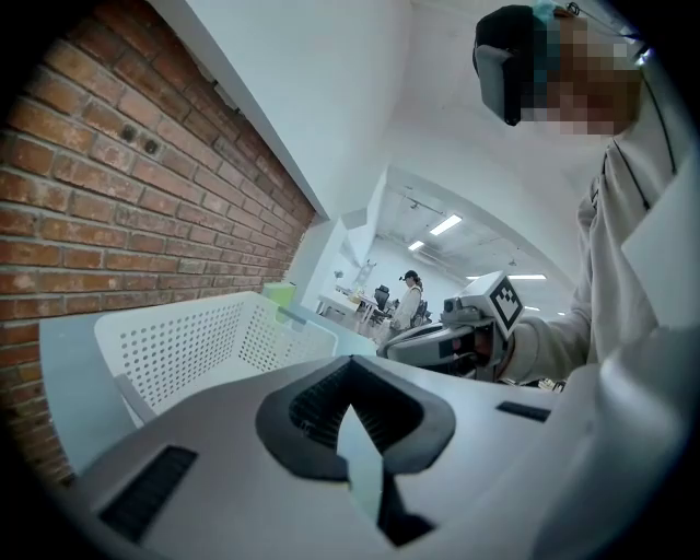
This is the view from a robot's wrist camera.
### The point at 306,337 vs the point at 342,216: is the first one farther from the camera?
no

### Range to the point at 213,160? Report lengths in m.
0.37m

### Give me the depth of the point at 345,213. Report lengths in m.
1.25m

### Estimate depth: the point at 434,205. Report lengths in m.
3.10m

